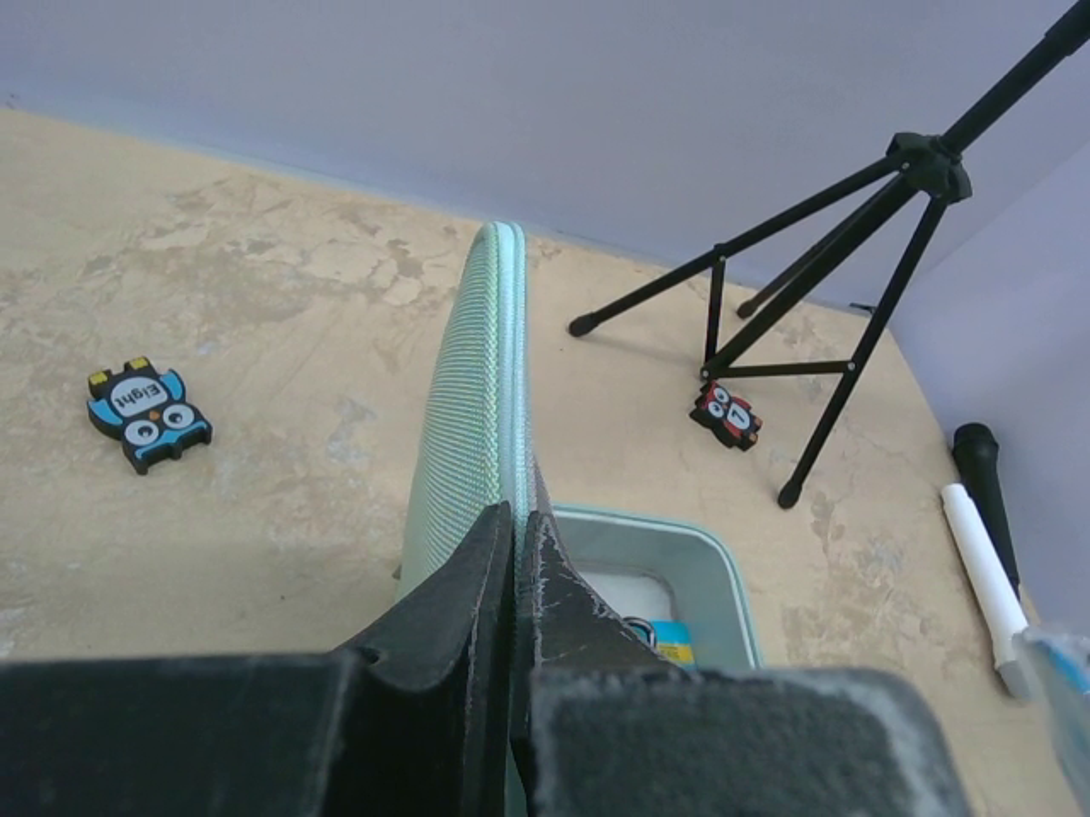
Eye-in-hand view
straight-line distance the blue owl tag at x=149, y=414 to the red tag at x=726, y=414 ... 0.487 metres
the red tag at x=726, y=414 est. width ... 0.071 metres
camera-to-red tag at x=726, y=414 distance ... 0.654 metres
